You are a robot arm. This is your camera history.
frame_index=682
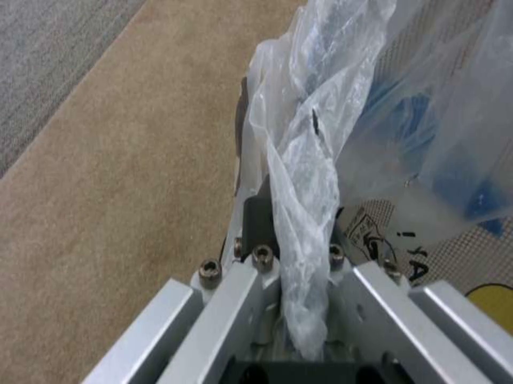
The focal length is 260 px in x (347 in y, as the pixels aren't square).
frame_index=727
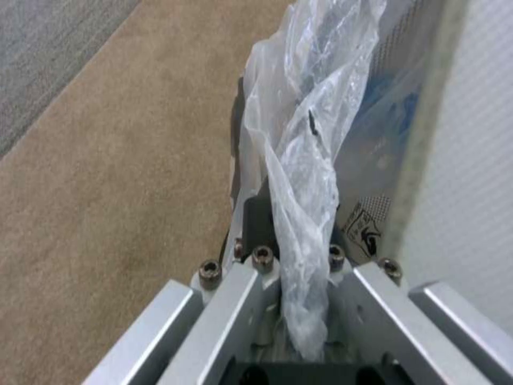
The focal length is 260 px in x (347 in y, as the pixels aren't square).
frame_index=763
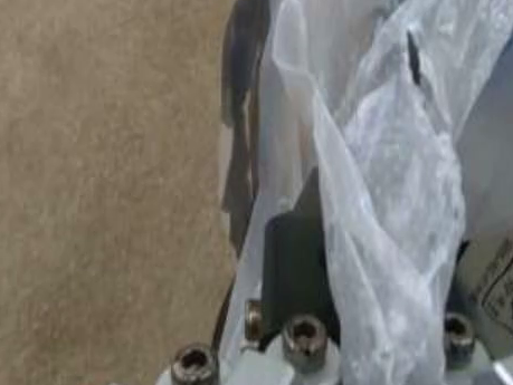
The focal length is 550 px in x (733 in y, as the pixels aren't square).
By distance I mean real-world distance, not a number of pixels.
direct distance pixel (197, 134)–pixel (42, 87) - 0.136 m
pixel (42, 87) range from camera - 0.470 m
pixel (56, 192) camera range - 0.426 m
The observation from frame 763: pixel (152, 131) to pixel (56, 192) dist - 0.082 m
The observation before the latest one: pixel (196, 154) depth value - 0.486 m
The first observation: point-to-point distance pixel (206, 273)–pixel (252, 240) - 0.024 m
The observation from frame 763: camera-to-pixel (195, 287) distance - 0.393 m
